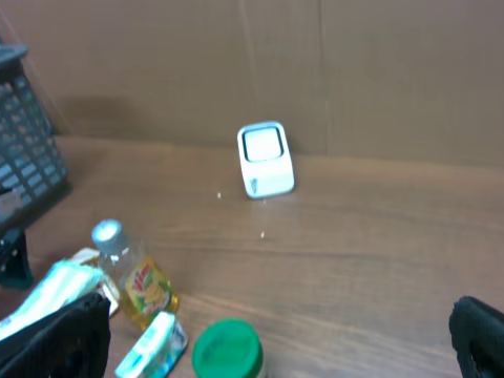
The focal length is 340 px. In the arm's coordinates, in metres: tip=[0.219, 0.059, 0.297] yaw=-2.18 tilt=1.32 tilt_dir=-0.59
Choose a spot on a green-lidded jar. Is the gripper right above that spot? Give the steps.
Green-lidded jar: at (227, 356)
Going straight down, the gripper lands: below the picture
Gap right in the picture ≈ -0.083 m
Gap up in the picture ≈ 0.096 m
Picture right, in the arm's axes = (cos(yaw), sin(yaw)) = (cos(-2.18), sin(-2.18)) = (-0.572, -0.820)
Picture up, in the arm's axes = (-sin(yaw), cos(yaw)) = (0.820, -0.572)
Move = gap right × picture right + gap up × picture up = -0.083 × (-0.572, -0.820) + 0.096 × (0.820, -0.572) = (0.126, 0.013) m
New position = tip + move = (0.219, 0.059) + (0.126, 0.013) = (0.345, 0.072) m
Length of the move = √(0.126² + 0.013²) = 0.127 m
Lined up (within 0.02 m)? 0.127 ≥ 0.02, so no
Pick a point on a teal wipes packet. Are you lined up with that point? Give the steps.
Teal wipes packet: at (148, 362)
Going straight down, the gripper lands: below the picture
Gap right in the picture ≈ -0.181 m
Gap up in the picture ≈ 0.111 m
Picture right, in the arm's axes = (cos(yaw), sin(yaw)) = (cos(-2.18), sin(-2.18)) = (-0.572, -0.820)
Picture up, in the arm's axes = (-sin(yaw), cos(yaw)) = (0.820, -0.572)
Move = gap right × picture right + gap up × picture up = -0.181 × (-0.572, -0.820) + 0.111 × (0.820, -0.572) = (0.195, 0.085) m
New position = tip + move = (0.219, 0.059) + (0.195, 0.085) = (0.414, 0.144) m
Length of the move = √(0.195² + 0.085²) = 0.213 m
Lined up (within 0.02 m)? 0.213 ≥ 0.02, so no
